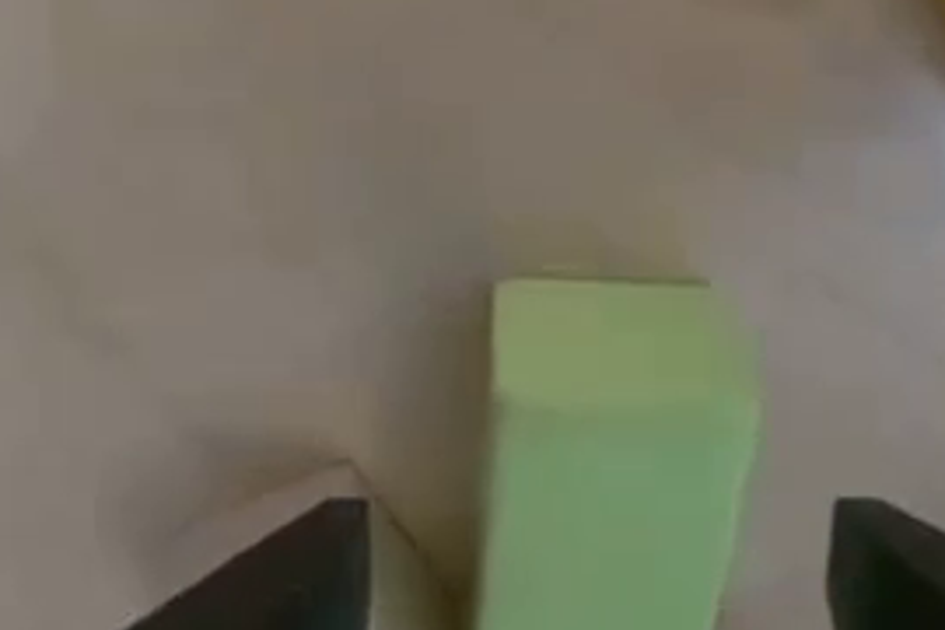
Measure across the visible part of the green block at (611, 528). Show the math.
Real size ≈ 2.9 cm
Edge pixels: (488, 521), (736, 537)
Size in pixels = √((736 − 488)² + (537 − 521)²) = 249 px
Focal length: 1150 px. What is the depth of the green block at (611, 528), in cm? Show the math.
Distance from the camera = focal length × real size / size in pixels = 1150 × 2.9 / 249 = 13.4 cm
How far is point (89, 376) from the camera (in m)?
0.155
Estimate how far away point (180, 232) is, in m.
0.145
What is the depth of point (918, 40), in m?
0.133
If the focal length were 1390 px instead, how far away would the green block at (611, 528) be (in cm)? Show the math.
Distance from the camera = focal length × real size / size in pixels = 1390 × 2.9 / 249 = 16.2 cm
